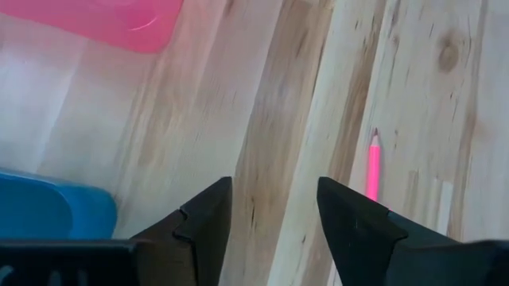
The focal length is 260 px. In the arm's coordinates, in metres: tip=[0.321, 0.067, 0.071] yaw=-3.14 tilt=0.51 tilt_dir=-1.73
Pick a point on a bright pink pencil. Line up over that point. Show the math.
Bright pink pencil: pixel (374, 161)
Going straight down, the gripper lands at: (259, 188)
Error right in the picture ≈ 0.091 m
Error up in the picture ≈ 0.022 m
Picture right, in the arm's axes = (cos(yaw), sin(yaw)) = (cos(-3.14), sin(-3.14)) = (-1.000, -0.002)
Picture up, in the arm's axes = (-sin(yaw), cos(yaw)) = (0.002, -1.000)
Move = error right × picture right + error up × picture up = 0.091 × (-1.000, -0.002) + 0.022 × (0.002, -1.000) = (-0.091, -0.022) m
New position = tip + move = (0.321, 0.067) + (-0.091, -0.022) = (0.230, 0.045) m
Distance to move = √((-0.091)² + (-0.022)²) = 0.094 m
Already lined up (within 0.02 m)? 0.094 ≥ 0.02, so no
